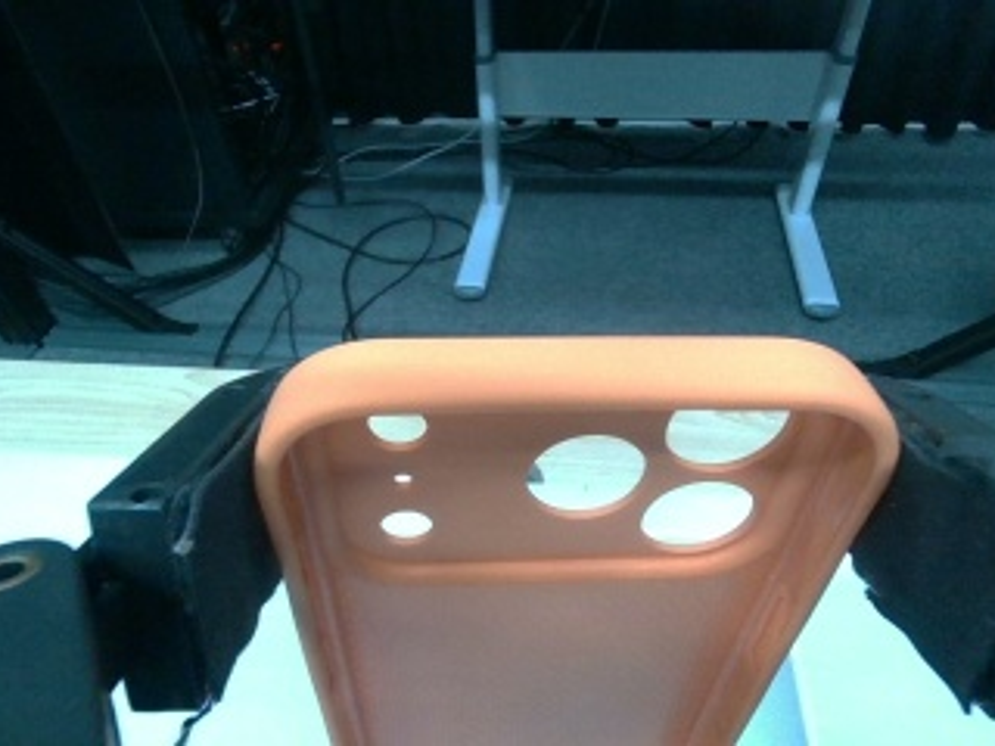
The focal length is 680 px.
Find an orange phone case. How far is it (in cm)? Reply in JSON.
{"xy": [514, 623], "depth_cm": 9.9}
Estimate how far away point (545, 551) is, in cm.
9.3
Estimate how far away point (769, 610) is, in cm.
9.6
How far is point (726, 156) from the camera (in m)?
1.884
